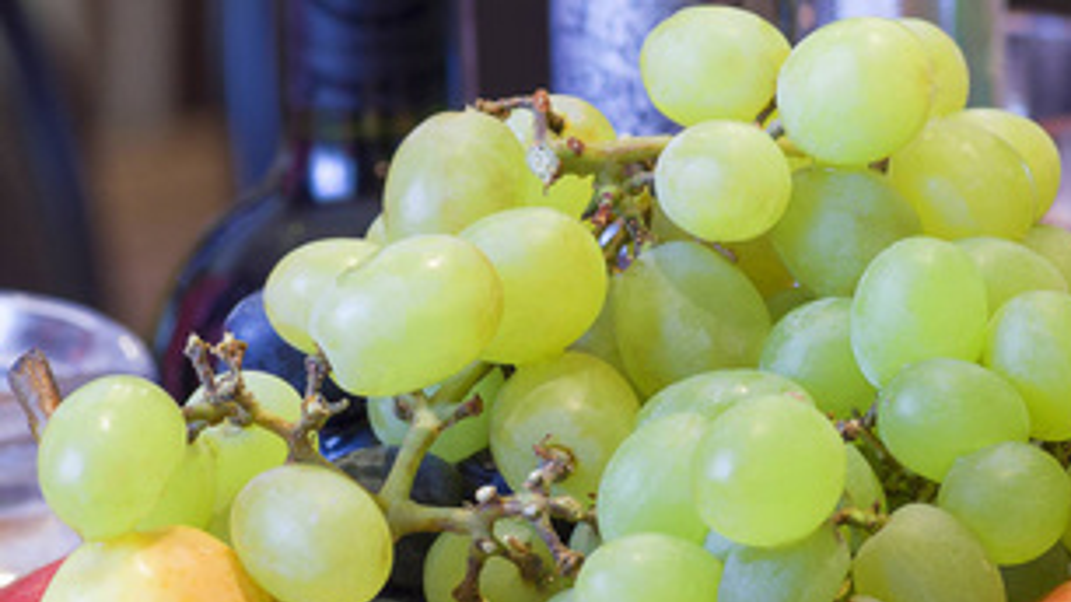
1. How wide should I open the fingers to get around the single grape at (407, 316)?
1.8 centimeters
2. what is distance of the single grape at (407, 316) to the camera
37.8 centimeters
